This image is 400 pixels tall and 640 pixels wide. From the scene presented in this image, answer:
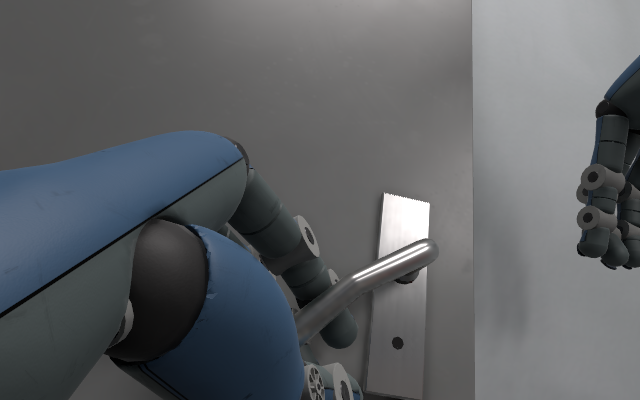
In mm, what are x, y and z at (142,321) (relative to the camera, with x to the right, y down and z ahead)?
(-43, 29, 104)

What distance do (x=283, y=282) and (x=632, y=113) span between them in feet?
1.233

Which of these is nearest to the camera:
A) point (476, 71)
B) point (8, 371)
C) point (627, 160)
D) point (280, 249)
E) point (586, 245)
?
point (8, 371)

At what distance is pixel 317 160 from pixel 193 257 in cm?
24.5

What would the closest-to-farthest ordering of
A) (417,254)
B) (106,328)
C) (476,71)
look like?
(106,328), (417,254), (476,71)

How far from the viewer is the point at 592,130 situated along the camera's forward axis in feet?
2.377

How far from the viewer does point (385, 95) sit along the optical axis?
1.296ft

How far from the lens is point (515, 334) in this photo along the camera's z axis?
514mm

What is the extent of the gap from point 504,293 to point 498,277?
0.066ft

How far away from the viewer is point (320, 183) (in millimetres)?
346

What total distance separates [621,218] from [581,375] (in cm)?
20.8

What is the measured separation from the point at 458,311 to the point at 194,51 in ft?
0.991

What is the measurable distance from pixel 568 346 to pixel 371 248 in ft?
1.211

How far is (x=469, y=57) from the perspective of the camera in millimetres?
437

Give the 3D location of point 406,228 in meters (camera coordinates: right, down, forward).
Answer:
(0.068, 0.022, 0.340)

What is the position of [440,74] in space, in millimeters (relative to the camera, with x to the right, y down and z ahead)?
(116, -121, 419)

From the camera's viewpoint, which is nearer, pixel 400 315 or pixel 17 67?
pixel 400 315

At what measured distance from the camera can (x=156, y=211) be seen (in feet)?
0.388

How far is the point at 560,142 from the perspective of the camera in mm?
679

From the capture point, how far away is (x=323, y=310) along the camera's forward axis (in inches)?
9.56

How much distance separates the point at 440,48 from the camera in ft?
1.422

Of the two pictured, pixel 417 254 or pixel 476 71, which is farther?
pixel 476 71
